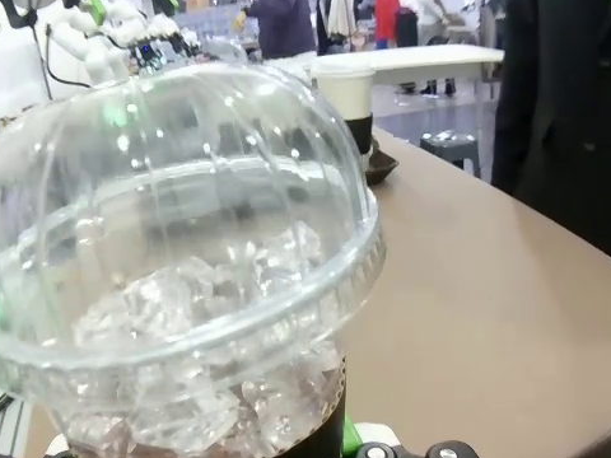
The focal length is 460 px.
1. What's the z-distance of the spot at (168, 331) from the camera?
about 7.8 centimetres
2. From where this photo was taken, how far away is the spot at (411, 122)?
about 414.1 centimetres
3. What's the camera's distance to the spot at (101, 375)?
about 7.2 centimetres
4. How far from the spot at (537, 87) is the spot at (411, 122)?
about 366.3 centimetres
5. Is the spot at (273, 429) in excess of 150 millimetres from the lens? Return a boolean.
false
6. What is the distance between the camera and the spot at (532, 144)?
about 63.3 centimetres
